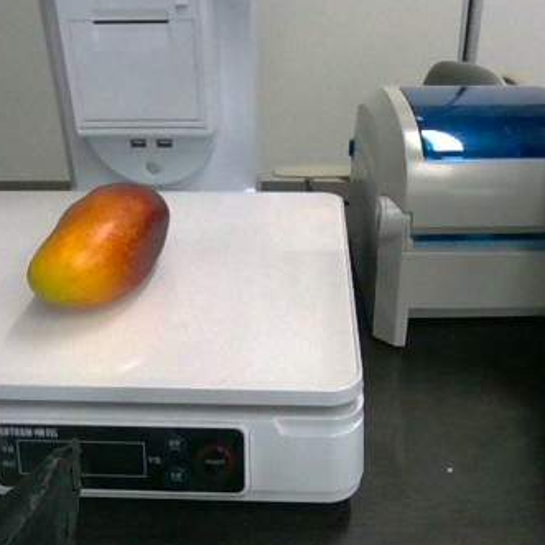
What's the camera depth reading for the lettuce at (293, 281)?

I can't find the lettuce in this picture.

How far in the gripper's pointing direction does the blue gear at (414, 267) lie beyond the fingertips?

I can't see the blue gear here.

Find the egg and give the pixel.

I can't tell, because I don't see any egg.

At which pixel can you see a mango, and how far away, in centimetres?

(101, 247), 37.7 centimeters

